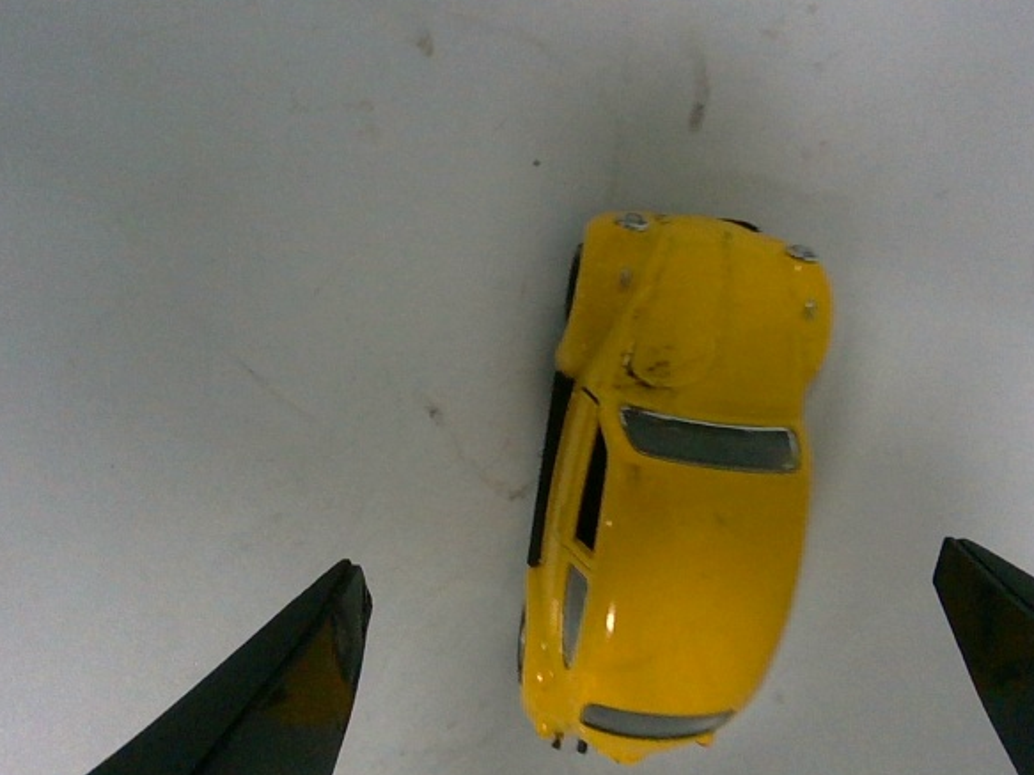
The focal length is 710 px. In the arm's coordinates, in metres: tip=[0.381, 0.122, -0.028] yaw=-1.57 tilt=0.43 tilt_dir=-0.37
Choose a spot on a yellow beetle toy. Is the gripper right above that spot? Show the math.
Yellow beetle toy: pixel (680, 488)
Where the gripper would land: (618, 563)
Error right in the picture ≈ 0.009 m
Error up in the picture ≈ 0.011 m
Picture right, in the arm's axes = (cos(yaw), sin(yaw)) = (cos(-1.57), sin(-1.57)) = (0.001, -1.000)
Picture up, in the arm's axes = (-sin(yaw), cos(yaw)) = (1.000, 0.001)
Move = error right · picture right + error up · picture up = 0.009 · (0.001, -1.000) + 0.011 · (1.000, 0.001) = (0.011, -0.009) m
New position = tip + move = (0.381, 0.122) + (0.011, -0.009) = (0.392, 0.113) m
Distance to move = √(0.011² + (-0.009)²) = 0.014 m
Lined up (within 0.02 m)? 0.014 < 0.02, so yes
